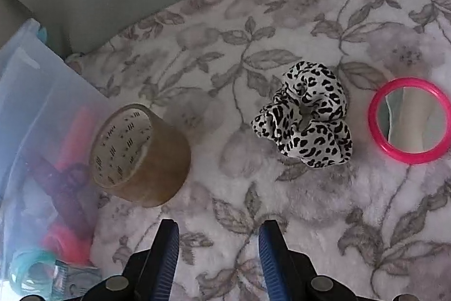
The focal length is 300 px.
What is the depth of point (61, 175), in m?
0.274
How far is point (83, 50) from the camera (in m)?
0.484
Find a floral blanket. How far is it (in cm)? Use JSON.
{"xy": [441, 230], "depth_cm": 14.8}
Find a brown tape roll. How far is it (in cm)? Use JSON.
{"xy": [131, 141], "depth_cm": 30.7}
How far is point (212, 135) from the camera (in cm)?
27.4
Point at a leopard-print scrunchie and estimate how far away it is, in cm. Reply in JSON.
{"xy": [304, 115], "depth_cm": 19.3}
